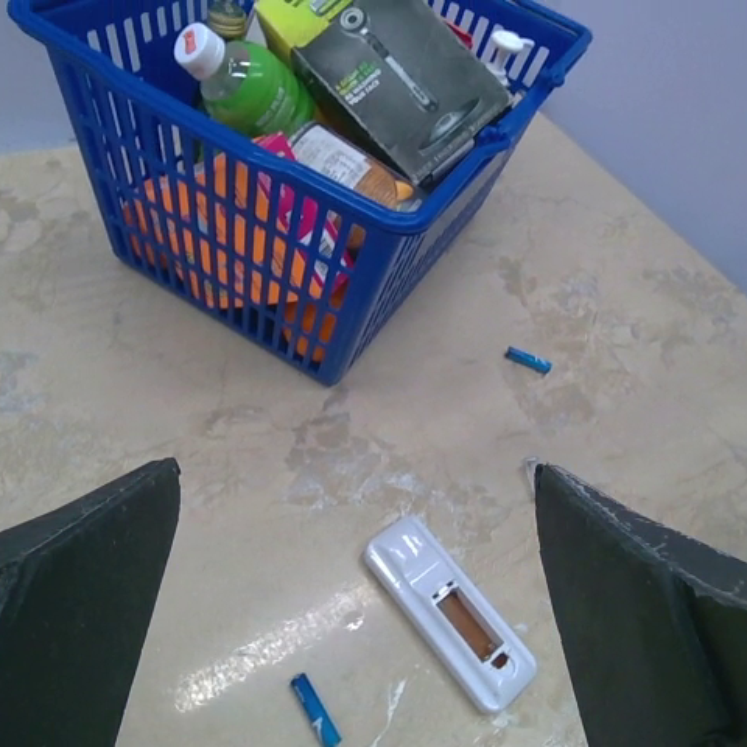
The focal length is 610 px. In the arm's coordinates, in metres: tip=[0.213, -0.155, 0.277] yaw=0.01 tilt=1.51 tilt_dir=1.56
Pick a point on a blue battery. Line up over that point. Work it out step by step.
Blue battery: at (321, 722)
Spot straight below the gripper: (273, 698)
Error right in the picture ≈ 0.028 m
Error up in the picture ≈ -0.013 m
Picture right, in the arm's axes = (cos(yaw), sin(yaw)) = (cos(0.01), sin(0.01)) = (1.000, 0.010)
Picture up, in the arm's axes = (-sin(yaw), cos(yaw)) = (-0.010, 1.000)
Move = error right × picture right + error up × picture up = 0.028 × (1.000, 0.010) + (-0.013) × (-0.010, 1.000) = (0.028, -0.013) m
Goal = tip + move = (0.213, -0.155) + (0.028, -0.013) = (0.241, -0.168) m
Length of the move = √(0.028² + (-0.013)²) = 0.031 m
Lined up to begin with (within 0.02 m)? 0.031 ≥ 0.02, so no
